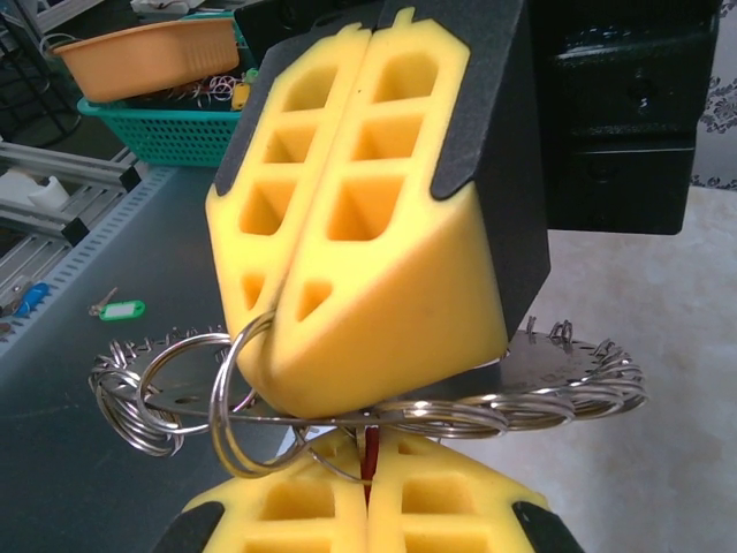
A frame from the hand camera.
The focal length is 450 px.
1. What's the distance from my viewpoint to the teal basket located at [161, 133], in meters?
0.607
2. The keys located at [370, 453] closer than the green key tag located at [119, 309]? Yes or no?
yes
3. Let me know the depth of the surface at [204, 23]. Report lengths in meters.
0.582
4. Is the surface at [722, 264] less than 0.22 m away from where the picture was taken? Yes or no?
no
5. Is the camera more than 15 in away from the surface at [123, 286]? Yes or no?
yes
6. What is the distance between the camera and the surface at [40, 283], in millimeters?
542
